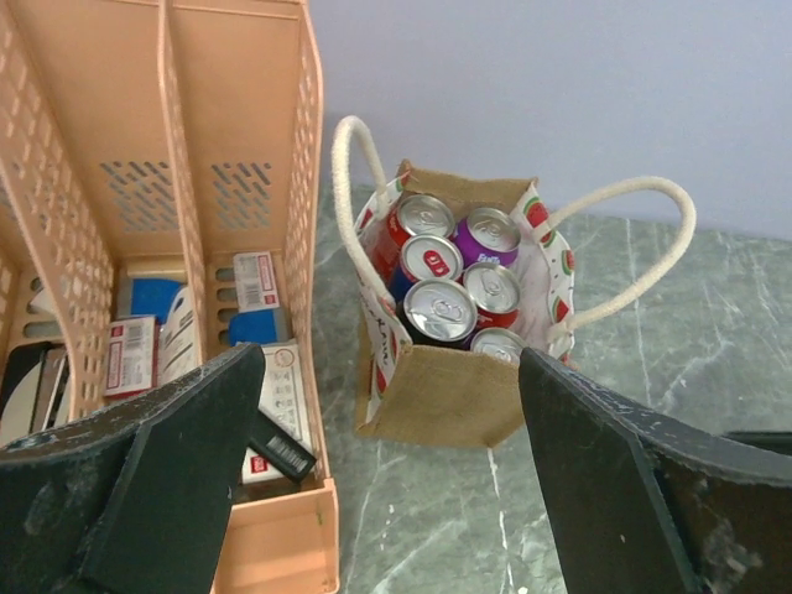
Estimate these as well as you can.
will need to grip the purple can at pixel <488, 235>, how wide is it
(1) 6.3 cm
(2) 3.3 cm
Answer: 1
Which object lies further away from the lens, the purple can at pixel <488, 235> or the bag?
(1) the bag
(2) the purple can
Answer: 2
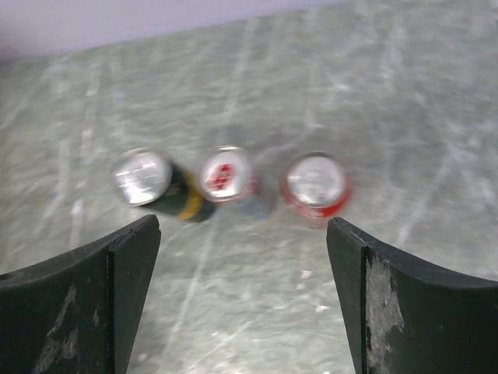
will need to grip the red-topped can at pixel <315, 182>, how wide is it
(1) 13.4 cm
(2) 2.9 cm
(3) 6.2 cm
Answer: 3
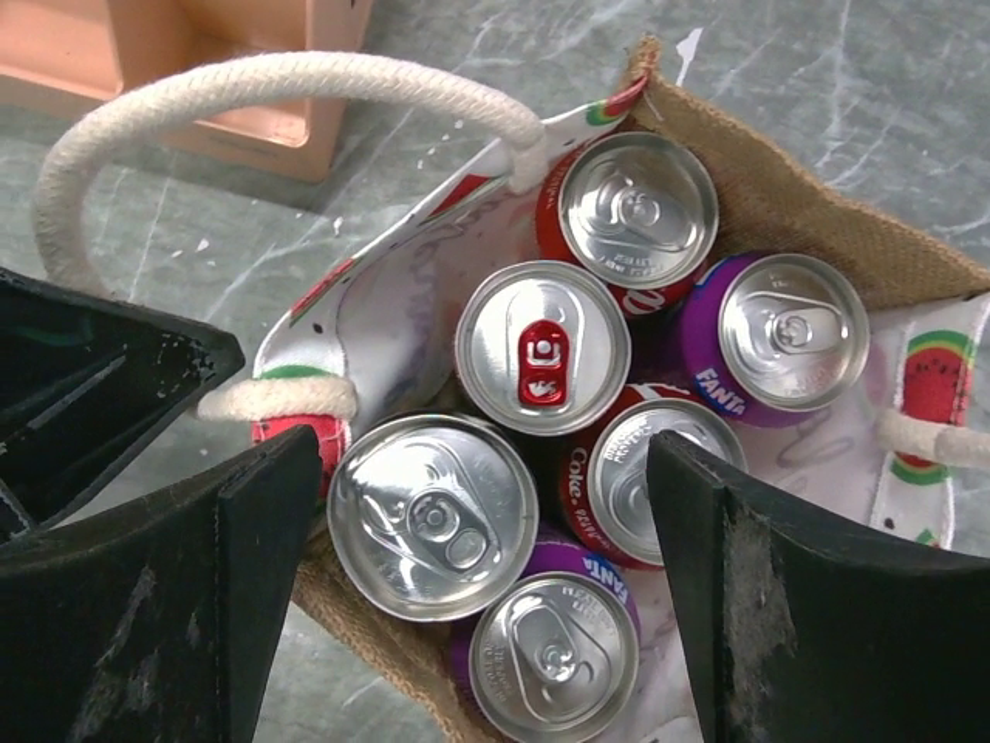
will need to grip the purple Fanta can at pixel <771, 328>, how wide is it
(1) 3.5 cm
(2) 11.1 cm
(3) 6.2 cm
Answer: 3
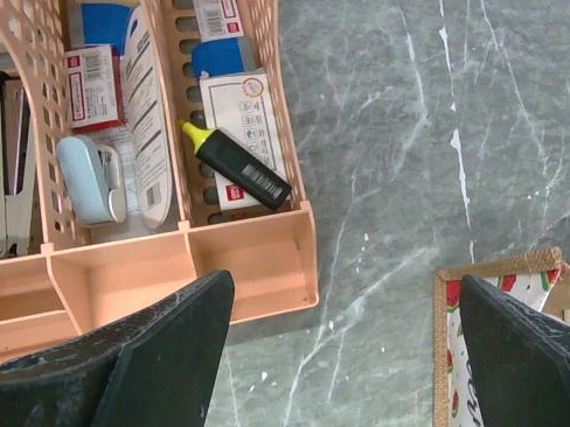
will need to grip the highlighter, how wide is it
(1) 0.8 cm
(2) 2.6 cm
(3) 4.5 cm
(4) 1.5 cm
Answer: 2
